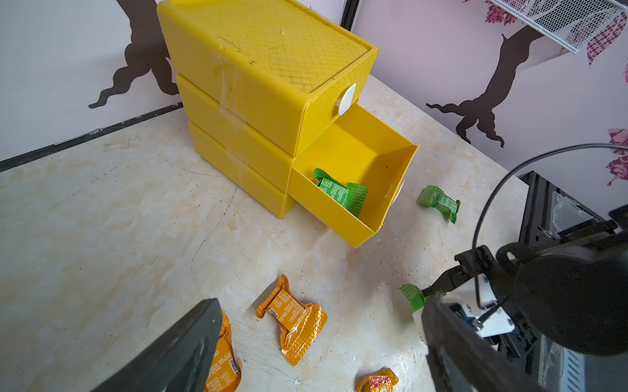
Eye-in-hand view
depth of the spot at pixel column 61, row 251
Estimated at 28.1 centimetres.
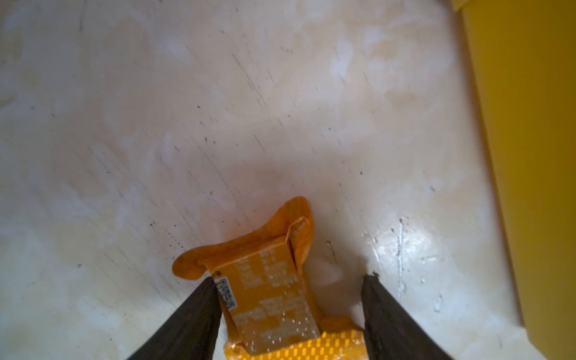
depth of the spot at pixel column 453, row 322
Estimated at 9.9 centimetres.
